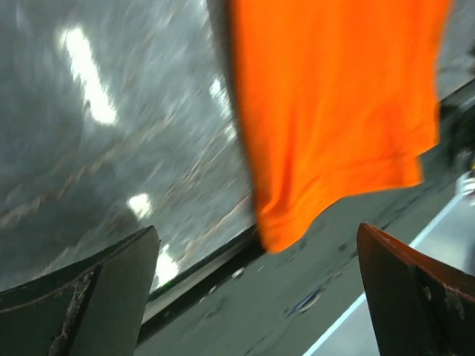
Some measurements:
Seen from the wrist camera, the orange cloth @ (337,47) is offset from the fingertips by 1.7 in right.
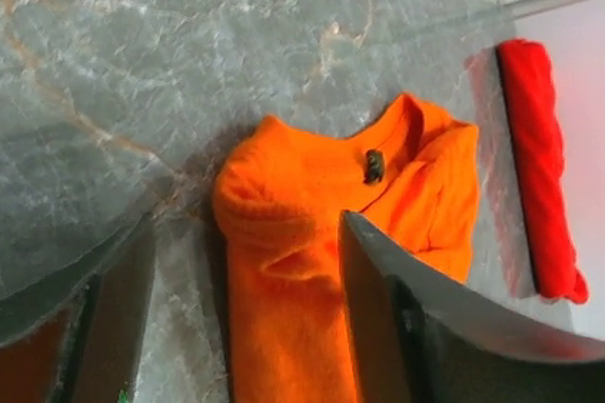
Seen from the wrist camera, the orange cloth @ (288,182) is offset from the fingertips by 0.6 in right.
